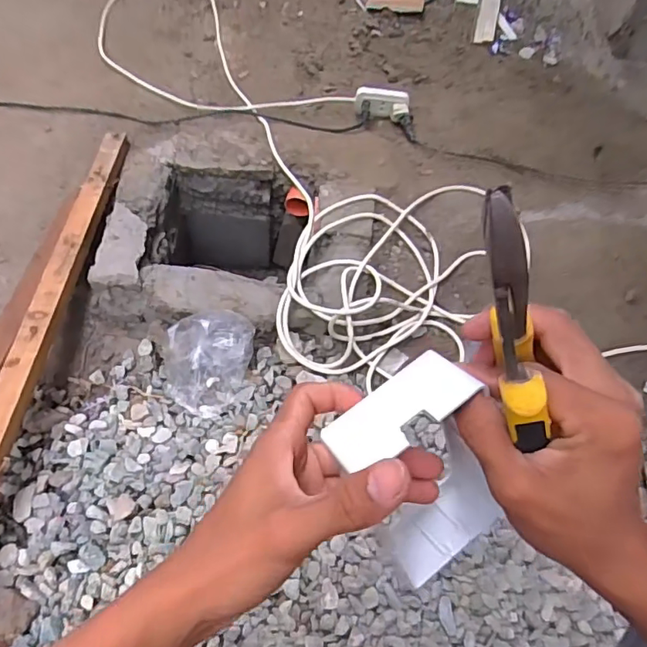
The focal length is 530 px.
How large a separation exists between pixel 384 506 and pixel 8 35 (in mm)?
1519

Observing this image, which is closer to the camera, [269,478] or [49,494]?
[269,478]

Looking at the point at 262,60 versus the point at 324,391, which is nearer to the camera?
the point at 324,391

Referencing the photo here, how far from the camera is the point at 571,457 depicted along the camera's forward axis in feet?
0.769

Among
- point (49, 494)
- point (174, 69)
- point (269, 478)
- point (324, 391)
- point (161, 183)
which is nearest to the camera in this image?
point (269, 478)

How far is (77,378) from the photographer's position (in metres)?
0.901

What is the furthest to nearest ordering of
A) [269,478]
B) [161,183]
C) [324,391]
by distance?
[161,183] → [324,391] → [269,478]

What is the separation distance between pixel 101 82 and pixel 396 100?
677 millimetres

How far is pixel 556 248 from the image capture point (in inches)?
39.48

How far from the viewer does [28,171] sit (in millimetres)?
1078

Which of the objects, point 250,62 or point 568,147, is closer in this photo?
point 568,147

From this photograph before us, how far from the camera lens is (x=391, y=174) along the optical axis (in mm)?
1057

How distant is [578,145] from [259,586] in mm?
1208

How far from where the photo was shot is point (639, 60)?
131.5cm

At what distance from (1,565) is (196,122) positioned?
3.013 feet

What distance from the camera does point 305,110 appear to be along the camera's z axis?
1219 mm

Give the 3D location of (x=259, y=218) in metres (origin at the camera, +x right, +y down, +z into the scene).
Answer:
(-0.141, -0.231, 1.165)

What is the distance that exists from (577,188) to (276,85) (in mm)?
724

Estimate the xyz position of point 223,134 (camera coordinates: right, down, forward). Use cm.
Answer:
(-20.9, -39.4, 110.8)

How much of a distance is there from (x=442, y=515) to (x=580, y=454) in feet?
0.416

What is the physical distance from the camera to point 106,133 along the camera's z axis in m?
1.116

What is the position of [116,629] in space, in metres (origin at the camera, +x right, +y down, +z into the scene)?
(-0.088, 0.130, 0.226)

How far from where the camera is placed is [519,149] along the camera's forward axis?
115.2cm
